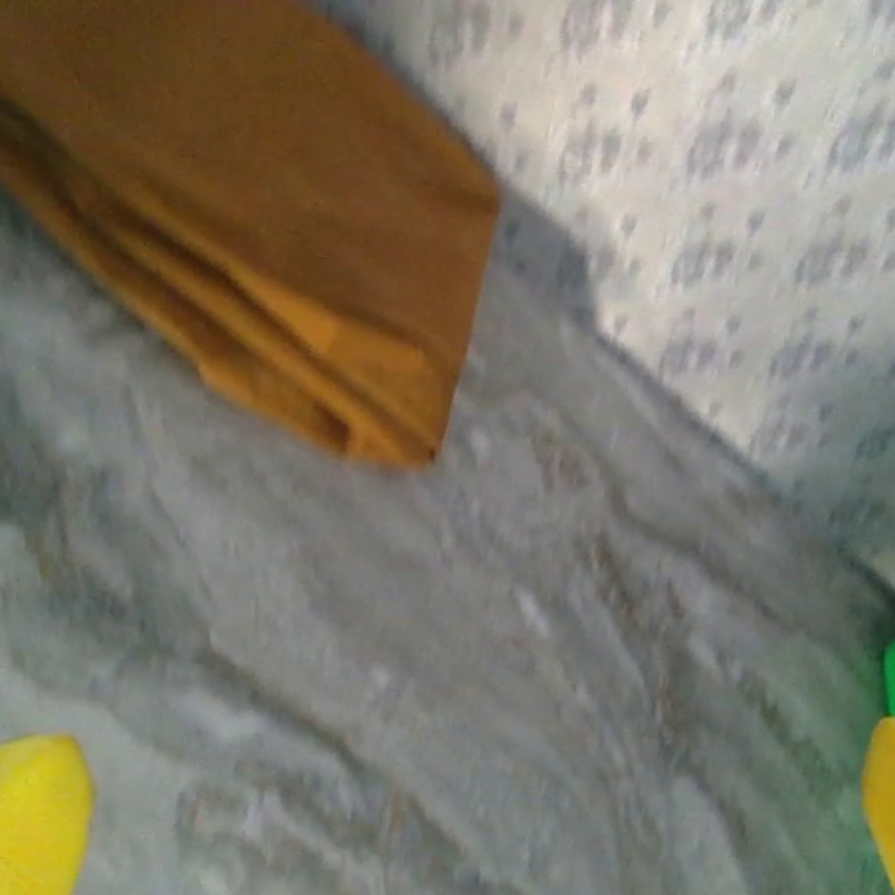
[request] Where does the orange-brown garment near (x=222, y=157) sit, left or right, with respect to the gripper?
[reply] Left for the orange-brown garment.
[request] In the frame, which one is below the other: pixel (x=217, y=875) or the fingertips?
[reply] In the frame, pixel (x=217, y=875) is below the fingertips.
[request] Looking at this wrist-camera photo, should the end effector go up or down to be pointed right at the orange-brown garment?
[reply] Up, toward the orange-brown garment.
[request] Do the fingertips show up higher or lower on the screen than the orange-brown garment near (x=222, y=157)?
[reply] The fingertips are lower in the camera image.
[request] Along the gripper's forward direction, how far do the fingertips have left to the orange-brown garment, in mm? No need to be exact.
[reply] Approximately 352 mm.
